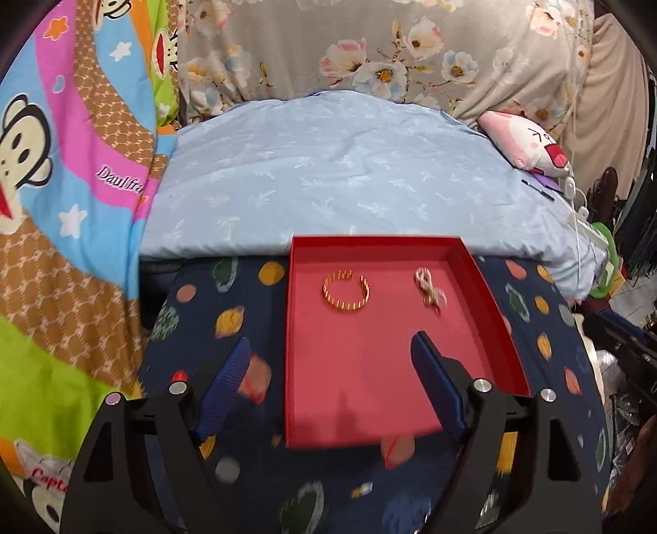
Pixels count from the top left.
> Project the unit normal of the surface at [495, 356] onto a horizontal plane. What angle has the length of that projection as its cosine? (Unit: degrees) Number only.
5
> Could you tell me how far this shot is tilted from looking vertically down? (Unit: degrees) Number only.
43
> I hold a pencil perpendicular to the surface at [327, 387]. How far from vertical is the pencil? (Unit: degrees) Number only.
1
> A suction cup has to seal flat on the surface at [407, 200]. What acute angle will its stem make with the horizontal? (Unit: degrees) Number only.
87
